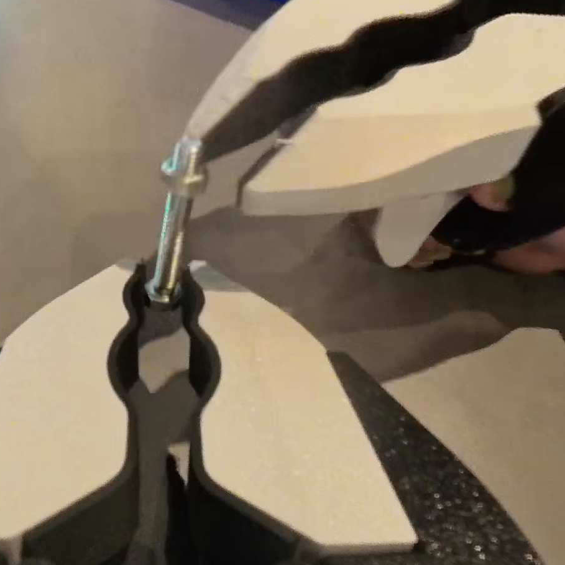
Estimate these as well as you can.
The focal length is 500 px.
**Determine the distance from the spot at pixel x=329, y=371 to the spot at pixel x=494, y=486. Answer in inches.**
4.7 inches

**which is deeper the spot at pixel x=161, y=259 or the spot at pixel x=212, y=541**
the spot at pixel x=161, y=259

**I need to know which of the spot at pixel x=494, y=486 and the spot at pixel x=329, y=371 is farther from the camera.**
the spot at pixel x=494, y=486

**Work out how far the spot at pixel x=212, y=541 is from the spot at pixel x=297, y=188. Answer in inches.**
2.5 inches

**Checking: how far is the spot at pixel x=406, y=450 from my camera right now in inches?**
3.2 inches

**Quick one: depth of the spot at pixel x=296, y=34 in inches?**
4.9 inches

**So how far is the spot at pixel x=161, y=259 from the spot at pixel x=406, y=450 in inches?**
2.7 inches

